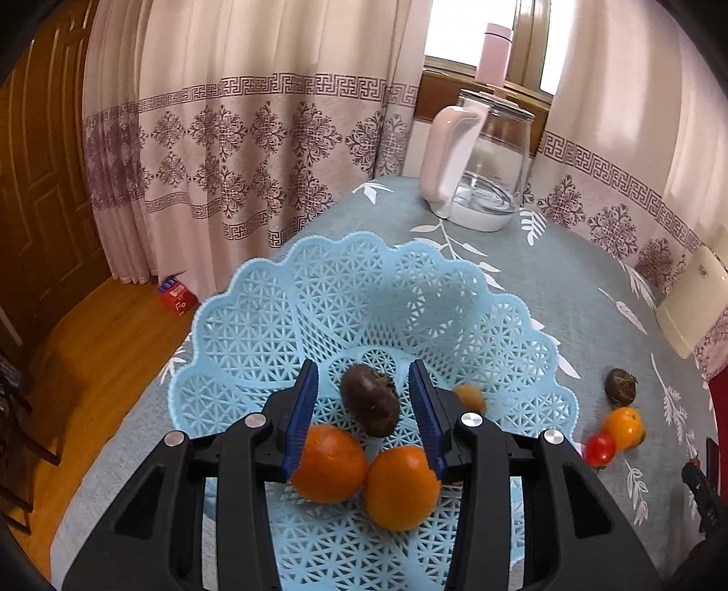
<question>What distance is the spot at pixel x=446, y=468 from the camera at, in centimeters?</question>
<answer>6.3</answer>
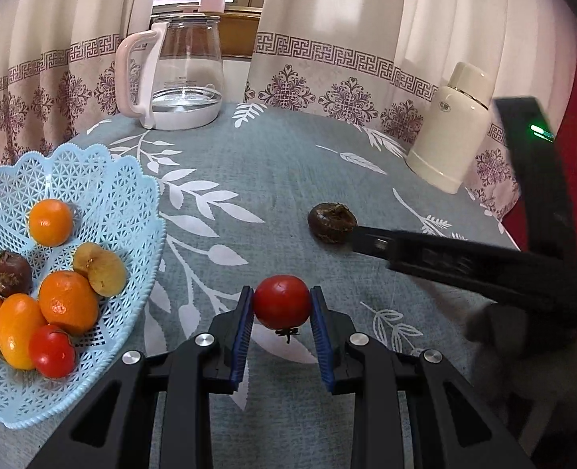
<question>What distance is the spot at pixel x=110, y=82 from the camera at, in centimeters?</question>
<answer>36.5</answer>
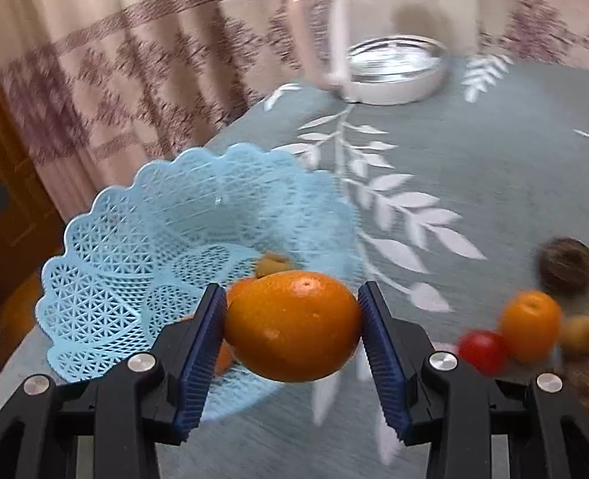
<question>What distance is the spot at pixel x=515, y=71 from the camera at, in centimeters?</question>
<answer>38.2</answer>
